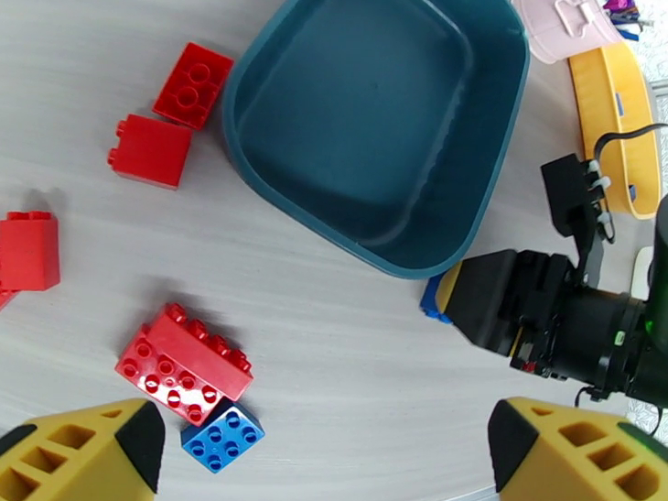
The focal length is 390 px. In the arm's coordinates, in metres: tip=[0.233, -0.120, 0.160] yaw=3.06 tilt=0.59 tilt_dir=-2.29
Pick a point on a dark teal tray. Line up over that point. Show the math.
Dark teal tray: at (371, 103)
Where the gripper would land: (222, 321)
Error right in the image ≈ 0.102 m
Error up in the image ≈ 0.149 m
Image right, in the arm's axes = (cos(yaw), sin(yaw)) = (cos(3.06), sin(3.06)) = (-0.997, 0.082)
Image up, in the arm's axes = (-sin(yaw), cos(yaw)) = (-0.082, -0.997)
Move = error right × image right + error up × image up = 0.102 × (-0.997, 0.082) + 0.149 × (-0.082, -0.997) = (-0.114, -0.140) m
Goal = tip + move = (0.233, -0.120) + (-0.114, -0.140) = (0.119, -0.260) m
Distance to move = √((-0.114)² + (-0.140)²) = 0.181 m
Lined up already (within 0.02 m)? 0.181 ≥ 0.02, so no
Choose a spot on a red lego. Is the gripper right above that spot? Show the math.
Red lego: at (188, 94)
Where the gripper would land: (222, 321)
Error right in the image ≈ -0.026 m
Error up in the image ≈ 0.134 m
Image right, in the arm's axes = (cos(yaw), sin(yaw)) = (cos(3.06), sin(3.06)) = (-0.997, 0.082)
Image up, in the arm's axes = (-sin(yaw), cos(yaw)) = (-0.082, -0.997)
Move = error right × image right + error up × image up = -0.026 × (-0.997, 0.082) + 0.134 × (-0.082, -0.997) = (0.015, -0.136) m
Goal = tip + move = (0.233, -0.120) + (0.015, -0.136) = (0.248, -0.256) m
Distance to move = √(0.015² + (-0.136)²) = 0.137 m
Lined up (within 0.02 m)? 0.137 ≥ 0.02, so no
